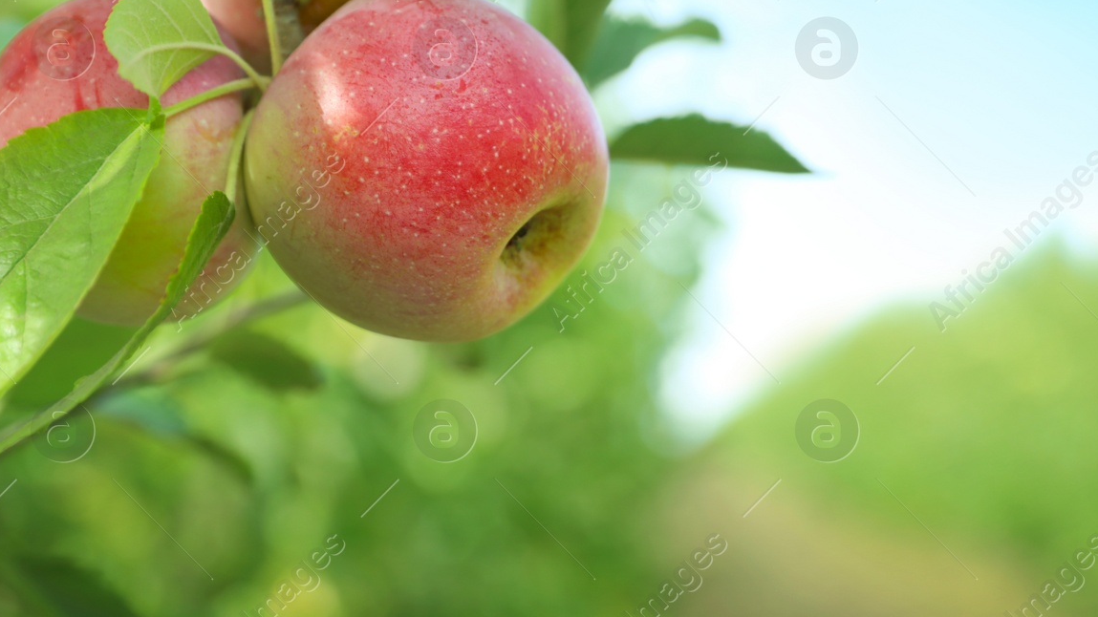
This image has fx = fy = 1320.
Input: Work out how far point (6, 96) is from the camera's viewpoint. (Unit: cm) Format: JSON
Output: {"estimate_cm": 28.2}
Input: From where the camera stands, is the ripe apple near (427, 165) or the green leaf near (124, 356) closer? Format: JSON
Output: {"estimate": "green leaf"}
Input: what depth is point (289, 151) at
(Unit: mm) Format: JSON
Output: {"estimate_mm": 266}
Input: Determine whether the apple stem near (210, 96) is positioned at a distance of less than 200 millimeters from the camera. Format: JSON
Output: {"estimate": false}
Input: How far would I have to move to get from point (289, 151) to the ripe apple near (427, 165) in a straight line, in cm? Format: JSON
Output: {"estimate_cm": 2.8}
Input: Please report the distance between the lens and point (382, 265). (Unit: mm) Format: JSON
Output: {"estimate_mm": 271}
